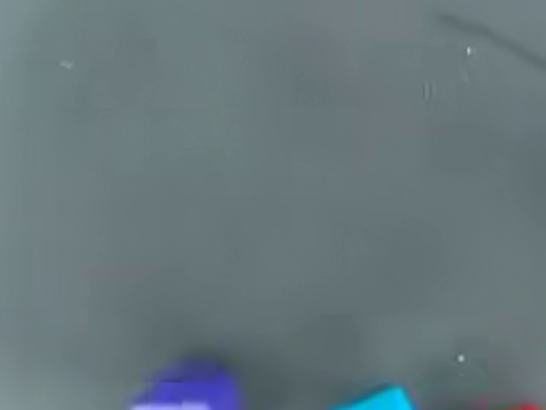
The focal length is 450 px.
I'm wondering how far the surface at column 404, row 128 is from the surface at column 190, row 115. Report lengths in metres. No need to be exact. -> 0.07 m
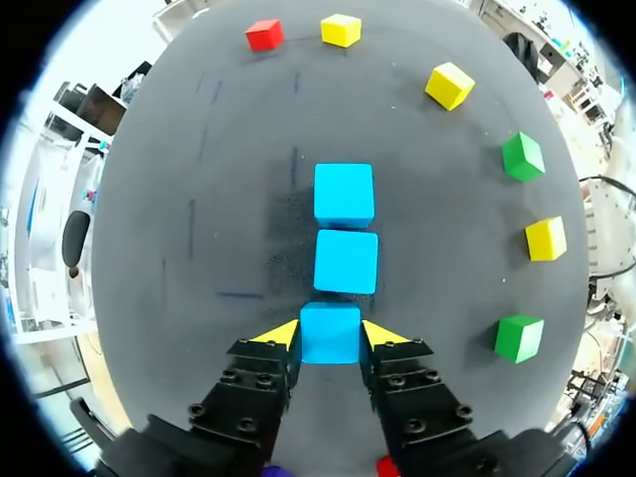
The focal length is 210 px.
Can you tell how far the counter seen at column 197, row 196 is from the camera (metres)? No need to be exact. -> 0.15 m
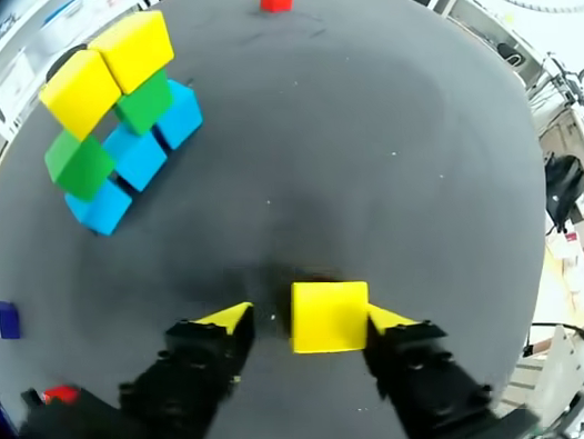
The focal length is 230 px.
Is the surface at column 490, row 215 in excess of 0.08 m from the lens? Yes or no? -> yes
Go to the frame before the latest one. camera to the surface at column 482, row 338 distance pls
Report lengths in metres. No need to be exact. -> 0.11 m
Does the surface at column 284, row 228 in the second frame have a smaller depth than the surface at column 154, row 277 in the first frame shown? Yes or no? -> yes
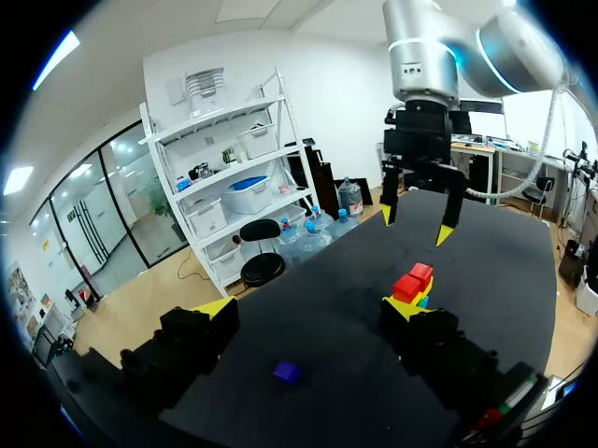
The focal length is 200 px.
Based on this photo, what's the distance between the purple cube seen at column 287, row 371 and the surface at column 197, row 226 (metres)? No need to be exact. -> 1.33 m
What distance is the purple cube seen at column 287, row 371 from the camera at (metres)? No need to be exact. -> 0.26 m
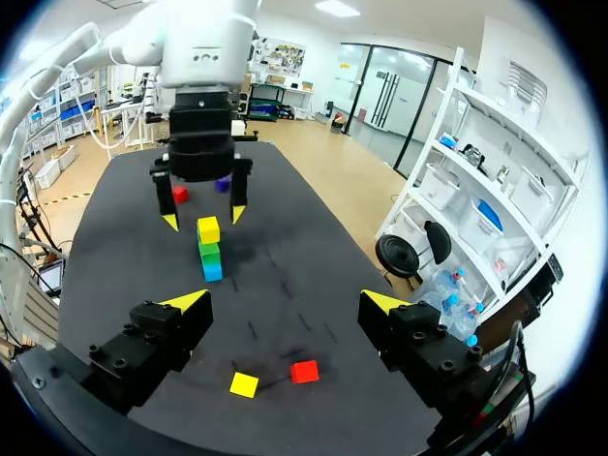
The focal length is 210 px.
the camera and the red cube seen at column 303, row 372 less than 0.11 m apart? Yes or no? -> no
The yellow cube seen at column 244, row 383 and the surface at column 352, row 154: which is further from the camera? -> the surface at column 352, row 154
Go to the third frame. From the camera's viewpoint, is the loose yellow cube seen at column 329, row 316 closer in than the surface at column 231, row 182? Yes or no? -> yes
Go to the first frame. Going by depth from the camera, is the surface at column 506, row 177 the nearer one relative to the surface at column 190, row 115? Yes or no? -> yes
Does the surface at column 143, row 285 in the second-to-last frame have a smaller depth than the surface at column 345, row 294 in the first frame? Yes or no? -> no
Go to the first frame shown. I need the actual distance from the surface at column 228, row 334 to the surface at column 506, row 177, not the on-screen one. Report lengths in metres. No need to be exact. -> 0.11 m
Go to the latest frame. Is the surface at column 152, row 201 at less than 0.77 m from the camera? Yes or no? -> yes
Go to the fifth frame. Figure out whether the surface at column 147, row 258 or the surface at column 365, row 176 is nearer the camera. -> the surface at column 147, row 258
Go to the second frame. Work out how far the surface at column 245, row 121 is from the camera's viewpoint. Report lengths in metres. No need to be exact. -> 0.15 m
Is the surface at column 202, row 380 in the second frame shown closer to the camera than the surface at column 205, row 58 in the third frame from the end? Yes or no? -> yes
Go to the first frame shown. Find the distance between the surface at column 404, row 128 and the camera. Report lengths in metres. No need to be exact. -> 0.14 m
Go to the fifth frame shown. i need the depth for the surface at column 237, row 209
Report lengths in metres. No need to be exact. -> 0.29 m
